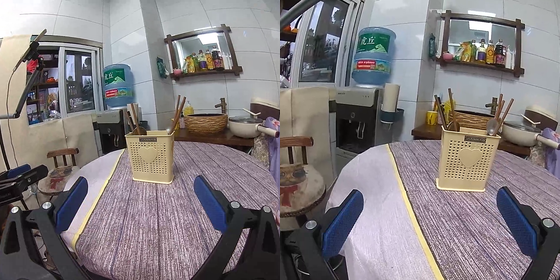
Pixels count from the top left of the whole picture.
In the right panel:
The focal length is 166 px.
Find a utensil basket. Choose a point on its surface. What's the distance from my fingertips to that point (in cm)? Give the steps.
Where the fingertips would meet: at (429, 185), depth ≈ 13.1 cm
Utensil basket: at (468, 160), depth ≈ 38.1 cm
Forward = object depth − fingertip depth = 38.1 − 13.1 = 25.0 cm
Right of the fingertips ≈ 9.2 cm
Down from the fingertips ≈ 0.9 cm
Straight-line distance = √(forward² + right² + down²) = √(25.0² + 9.2² + 0.9²) = 26.7 cm
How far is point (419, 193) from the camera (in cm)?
37.8
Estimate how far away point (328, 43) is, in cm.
82.1
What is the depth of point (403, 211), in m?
0.31
